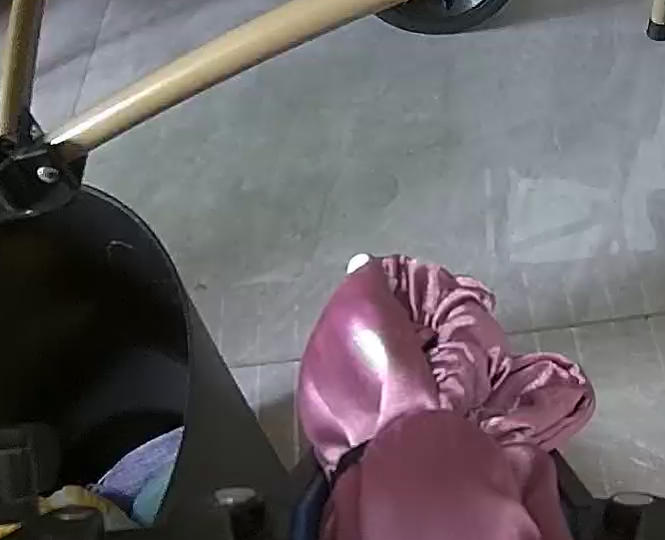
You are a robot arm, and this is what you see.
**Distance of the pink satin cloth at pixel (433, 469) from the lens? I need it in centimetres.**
10.1 centimetres.

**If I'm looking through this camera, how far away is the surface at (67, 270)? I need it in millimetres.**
363 millimetres.

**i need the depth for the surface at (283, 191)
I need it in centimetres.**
64.4 centimetres.

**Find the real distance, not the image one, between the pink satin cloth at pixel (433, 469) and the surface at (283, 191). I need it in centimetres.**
55.4 centimetres.

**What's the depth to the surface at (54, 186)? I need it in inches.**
10.1 inches.

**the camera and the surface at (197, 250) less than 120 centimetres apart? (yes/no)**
Yes.

